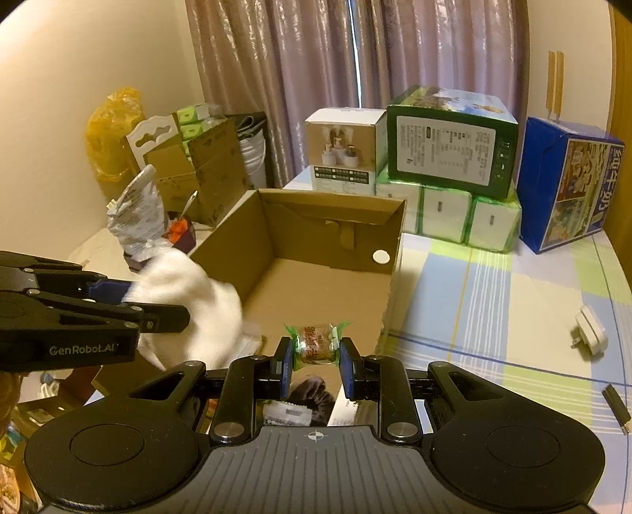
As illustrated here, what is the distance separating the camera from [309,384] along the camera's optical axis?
278 mm

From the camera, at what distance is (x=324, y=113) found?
20.00 inches

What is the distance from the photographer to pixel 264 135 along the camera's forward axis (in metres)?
1.532

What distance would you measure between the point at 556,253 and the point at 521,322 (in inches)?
8.31

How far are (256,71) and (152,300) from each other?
5.372 ft

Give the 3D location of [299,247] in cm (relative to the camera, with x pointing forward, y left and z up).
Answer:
(45.9, 2.5, 4.0)

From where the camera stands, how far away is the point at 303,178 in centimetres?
71.7

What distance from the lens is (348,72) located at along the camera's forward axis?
1.206 meters

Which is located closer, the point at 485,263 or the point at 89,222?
the point at 485,263

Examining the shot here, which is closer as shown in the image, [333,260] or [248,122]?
[333,260]

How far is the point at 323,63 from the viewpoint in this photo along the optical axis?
1235mm

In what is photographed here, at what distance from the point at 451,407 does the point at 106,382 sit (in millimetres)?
263

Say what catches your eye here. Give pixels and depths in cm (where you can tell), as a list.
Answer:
- white knitted cloth [186, 289]: 19.3 cm
- open cardboard box [336, 233]: 41.4 cm
- black stick [616, 403]
- white plug [591, 334]
- small green-wrapped snack [318, 346]: 14.0 cm

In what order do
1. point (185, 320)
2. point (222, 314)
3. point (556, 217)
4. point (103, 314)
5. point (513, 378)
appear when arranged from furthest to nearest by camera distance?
point (556, 217) → point (513, 378) → point (222, 314) → point (185, 320) → point (103, 314)

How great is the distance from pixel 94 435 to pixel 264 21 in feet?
5.698

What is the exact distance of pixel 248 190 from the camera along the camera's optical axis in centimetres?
147.4

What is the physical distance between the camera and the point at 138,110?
1.130 meters

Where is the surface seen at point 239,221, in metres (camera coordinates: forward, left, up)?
(0.385, 0.102, 0.070)
